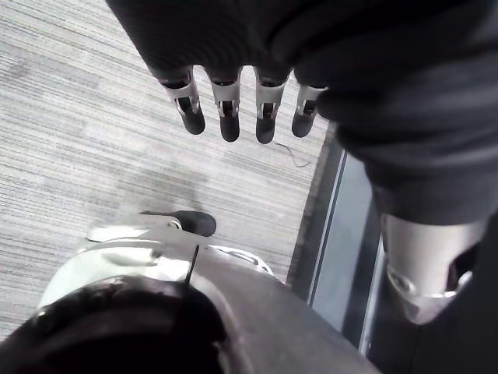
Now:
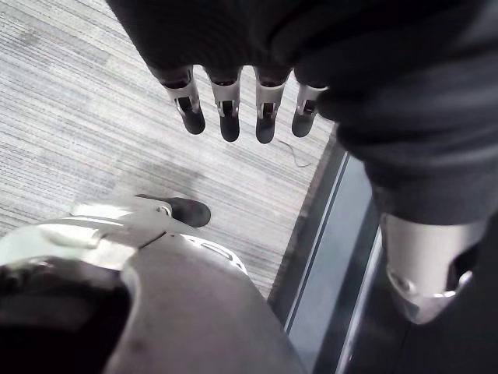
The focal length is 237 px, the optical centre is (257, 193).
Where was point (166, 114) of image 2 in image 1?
[162, 129]
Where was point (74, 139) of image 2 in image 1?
[74, 164]
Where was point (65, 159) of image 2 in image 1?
[68, 185]
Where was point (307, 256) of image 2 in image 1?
[316, 255]
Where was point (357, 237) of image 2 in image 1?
[363, 231]
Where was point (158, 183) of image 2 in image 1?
[161, 198]
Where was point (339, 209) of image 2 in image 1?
[343, 206]
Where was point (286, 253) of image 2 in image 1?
[295, 254]
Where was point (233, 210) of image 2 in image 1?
[237, 217]
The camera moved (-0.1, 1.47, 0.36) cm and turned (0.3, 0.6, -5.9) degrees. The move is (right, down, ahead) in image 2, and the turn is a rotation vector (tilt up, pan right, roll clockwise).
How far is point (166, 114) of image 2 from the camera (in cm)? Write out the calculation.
Match in image 1: (162, 129)
Lens distortion: small
Without the rotation = (162, 129) rotated by (-0.3, -0.6, 5.9) degrees = (166, 120)
Parallax in y = 120 - 114 = 6 px, too small to triangulate
Estimated depth ≈ 53.8 cm
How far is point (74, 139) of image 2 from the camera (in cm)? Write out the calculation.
Match in image 1: (74, 164)
Lens distortion: small
Without the rotation = (74, 164) rotated by (-0.3, -0.6, 5.9) degrees = (74, 146)
Parallax in y = 146 - 139 = 7 px, too small to triangulate
Estimated depth ≈ 49.3 cm
